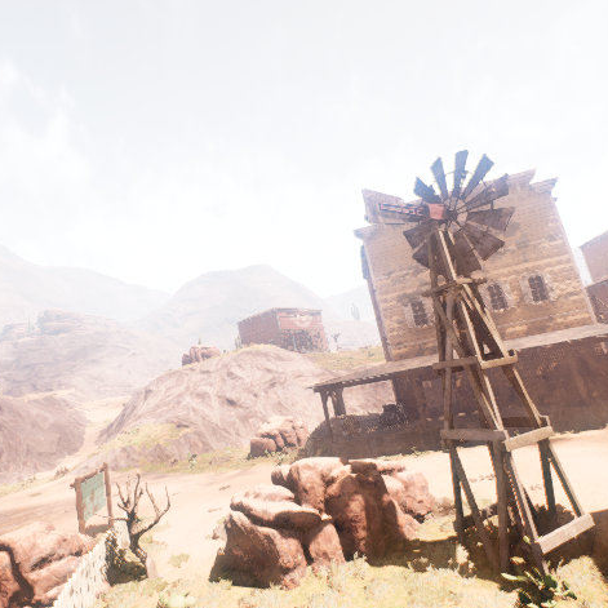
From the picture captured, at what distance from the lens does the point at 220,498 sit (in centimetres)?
1633

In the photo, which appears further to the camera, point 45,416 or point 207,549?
point 45,416

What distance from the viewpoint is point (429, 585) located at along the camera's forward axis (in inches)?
301

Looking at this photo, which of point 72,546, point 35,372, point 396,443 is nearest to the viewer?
point 72,546

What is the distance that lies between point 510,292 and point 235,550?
1992 centimetres

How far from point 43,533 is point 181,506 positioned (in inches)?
307

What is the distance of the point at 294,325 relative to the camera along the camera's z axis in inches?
2300

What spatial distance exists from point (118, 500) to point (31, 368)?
5525cm

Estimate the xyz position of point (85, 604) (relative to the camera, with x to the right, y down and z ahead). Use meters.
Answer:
(-4.57, 6.30, 8.12)

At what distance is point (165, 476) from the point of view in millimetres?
23628

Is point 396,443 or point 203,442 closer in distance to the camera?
point 396,443

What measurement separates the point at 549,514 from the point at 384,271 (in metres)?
16.9

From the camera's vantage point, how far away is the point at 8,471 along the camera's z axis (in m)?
31.1

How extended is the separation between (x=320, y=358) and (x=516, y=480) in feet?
134

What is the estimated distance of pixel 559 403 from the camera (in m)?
20.2

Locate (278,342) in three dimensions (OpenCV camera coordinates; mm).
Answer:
(-3763, 5353, 55937)

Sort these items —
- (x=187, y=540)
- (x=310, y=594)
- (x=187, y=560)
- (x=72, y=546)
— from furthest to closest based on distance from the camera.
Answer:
(x=187, y=540)
(x=187, y=560)
(x=72, y=546)
(x=310, y=594)

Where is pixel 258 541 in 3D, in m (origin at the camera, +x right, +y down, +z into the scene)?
(-0.98, 4.96, 8.51)

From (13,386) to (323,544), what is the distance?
6846 cm

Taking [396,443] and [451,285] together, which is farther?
[396,443]

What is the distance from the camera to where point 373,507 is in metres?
9.20

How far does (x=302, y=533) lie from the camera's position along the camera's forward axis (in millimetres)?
8905

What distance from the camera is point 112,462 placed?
92.9 feet
